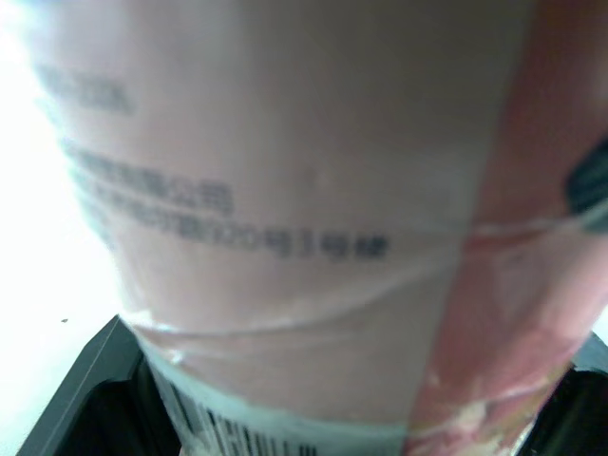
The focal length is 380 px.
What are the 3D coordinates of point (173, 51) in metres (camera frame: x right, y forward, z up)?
(-0.014, 0.039, 0.019)

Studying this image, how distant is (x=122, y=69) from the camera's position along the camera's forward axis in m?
0.041

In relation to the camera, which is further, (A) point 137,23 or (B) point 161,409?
(B) point 161,409

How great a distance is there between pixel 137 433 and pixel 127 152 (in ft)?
0.166

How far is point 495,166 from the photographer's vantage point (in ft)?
0.136

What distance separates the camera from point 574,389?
0.198ft

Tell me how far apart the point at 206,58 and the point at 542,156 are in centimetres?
4.1

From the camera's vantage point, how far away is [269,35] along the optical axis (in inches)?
1.43

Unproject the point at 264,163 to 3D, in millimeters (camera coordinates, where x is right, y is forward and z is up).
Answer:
(-4, 41, 7)

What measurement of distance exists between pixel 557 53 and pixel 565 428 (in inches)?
2.45

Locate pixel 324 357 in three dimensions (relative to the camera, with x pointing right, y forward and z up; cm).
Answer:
(0.3, 5.0, -1.7)

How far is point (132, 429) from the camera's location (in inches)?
2.55

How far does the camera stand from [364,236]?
1.67 inches

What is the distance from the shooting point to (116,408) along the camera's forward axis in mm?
62

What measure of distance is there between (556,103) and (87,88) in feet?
0.179

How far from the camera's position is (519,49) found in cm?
3.8

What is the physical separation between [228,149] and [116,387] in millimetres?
45

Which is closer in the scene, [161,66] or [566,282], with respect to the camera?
[161,66]

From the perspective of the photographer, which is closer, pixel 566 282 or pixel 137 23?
pixel 137 23

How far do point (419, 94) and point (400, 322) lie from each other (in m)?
0.026

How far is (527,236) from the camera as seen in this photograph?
47 millimetres
